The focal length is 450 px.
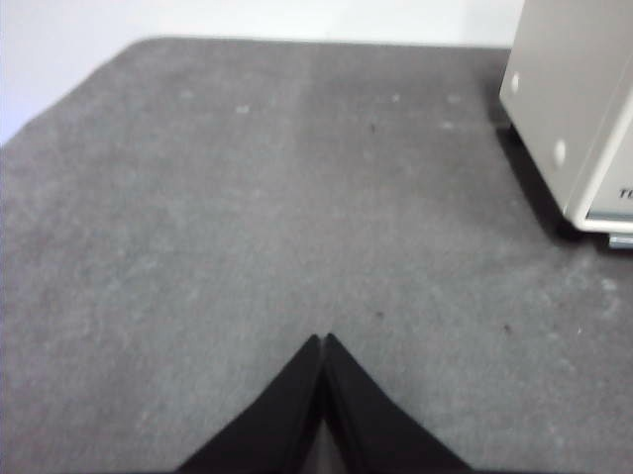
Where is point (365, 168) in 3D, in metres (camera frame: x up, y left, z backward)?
(0.062, -0.044, -0.405)

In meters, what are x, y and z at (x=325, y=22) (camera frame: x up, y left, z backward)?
(0.325, -0.014, -0.682)

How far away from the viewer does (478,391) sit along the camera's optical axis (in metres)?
0.23

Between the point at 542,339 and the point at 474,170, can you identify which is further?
the point at 474,170

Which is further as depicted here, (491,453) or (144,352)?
(144,352)

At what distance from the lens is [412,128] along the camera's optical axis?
1.543 feet

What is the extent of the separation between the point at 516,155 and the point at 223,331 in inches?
12.67

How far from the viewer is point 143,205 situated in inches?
14.11

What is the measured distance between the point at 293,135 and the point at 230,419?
306mm

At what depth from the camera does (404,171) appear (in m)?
0.40

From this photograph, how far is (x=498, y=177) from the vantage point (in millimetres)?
394

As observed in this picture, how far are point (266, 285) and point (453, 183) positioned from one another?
19.5cm

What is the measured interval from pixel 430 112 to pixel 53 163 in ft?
1.25

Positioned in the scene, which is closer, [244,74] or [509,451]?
[509,451]

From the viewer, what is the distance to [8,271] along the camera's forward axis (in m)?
0.30

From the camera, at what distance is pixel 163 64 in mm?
613

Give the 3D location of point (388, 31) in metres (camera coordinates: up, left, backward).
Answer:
(0.313, -0.110, -0.686)

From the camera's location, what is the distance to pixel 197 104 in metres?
0.51

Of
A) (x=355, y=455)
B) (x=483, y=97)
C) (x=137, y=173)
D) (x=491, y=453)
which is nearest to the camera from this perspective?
(x=355, y=455)

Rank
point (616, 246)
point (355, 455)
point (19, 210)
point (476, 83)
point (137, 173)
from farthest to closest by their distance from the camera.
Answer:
point (476, 83)
point (137, 173)
point (19, 210)
point (616, 246)
point (355, 455)

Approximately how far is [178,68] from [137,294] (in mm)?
418

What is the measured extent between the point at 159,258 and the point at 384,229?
161 mm

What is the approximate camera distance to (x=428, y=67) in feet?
2.01
